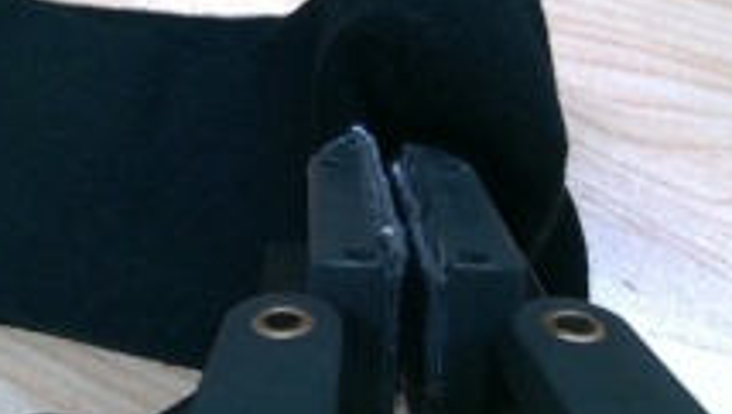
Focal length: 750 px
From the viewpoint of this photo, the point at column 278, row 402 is 0.062 meters away.
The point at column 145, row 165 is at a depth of 0.153 meters.
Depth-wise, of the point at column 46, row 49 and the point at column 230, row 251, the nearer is the point at column 230, row 251.
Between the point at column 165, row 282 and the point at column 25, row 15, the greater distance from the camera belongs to the point at column 25, row 15.
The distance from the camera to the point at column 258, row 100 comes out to 0.161 meters.
